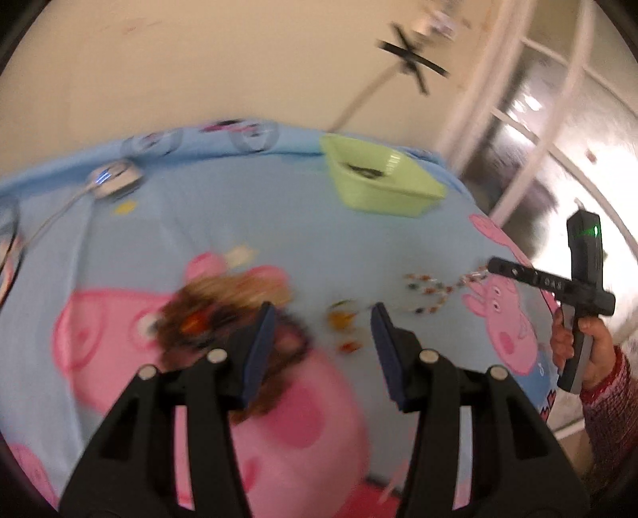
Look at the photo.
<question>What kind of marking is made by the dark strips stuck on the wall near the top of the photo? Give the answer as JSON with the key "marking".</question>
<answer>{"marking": "a crossed, star-like shape"}</answer>
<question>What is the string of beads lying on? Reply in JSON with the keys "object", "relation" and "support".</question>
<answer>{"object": "string of beads", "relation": "on", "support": "cartoon-print sheet"}</answer>
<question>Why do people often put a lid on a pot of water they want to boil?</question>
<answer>A lid keeps the heat in, so the water boils sooner.</answer>
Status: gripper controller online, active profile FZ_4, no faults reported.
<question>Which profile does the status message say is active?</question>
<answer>The active profile is FZ_4.</answer>
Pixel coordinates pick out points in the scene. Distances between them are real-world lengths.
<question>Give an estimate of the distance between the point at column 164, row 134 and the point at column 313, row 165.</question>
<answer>239 millimetres.</answer>
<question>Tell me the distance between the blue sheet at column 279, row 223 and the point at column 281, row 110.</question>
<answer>232 millimetres.</answer>
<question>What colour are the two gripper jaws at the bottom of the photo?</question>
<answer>Black</answer>
